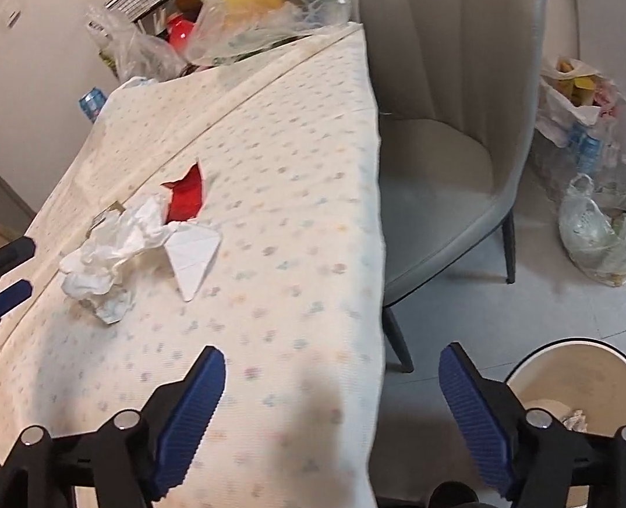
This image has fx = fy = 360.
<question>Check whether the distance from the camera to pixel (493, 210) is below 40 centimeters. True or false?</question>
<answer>false</answer>
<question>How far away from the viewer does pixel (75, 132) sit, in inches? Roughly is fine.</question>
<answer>47</answer>
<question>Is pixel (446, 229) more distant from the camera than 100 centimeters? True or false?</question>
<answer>false</answer>
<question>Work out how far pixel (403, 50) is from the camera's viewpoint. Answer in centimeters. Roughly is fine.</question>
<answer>68</answer>
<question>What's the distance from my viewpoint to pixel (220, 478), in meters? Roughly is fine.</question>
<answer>0.16</answer>
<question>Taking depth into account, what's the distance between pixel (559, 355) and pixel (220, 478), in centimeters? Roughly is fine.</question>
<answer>48</answer>
